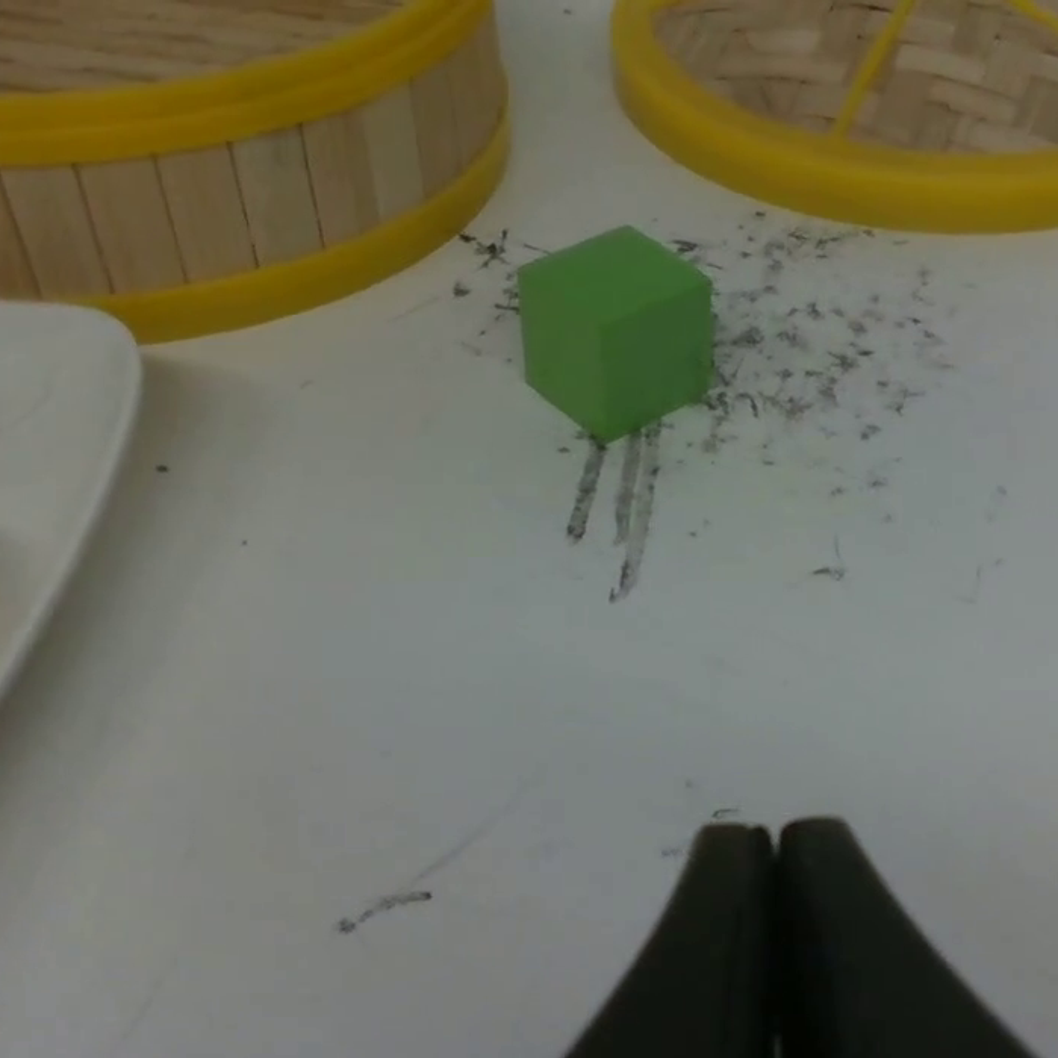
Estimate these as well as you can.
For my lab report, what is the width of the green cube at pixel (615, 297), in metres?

0.051m

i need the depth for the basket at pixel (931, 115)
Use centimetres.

42.1cm

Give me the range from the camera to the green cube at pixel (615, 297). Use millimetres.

320mm

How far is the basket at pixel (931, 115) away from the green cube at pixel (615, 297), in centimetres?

15.4cm

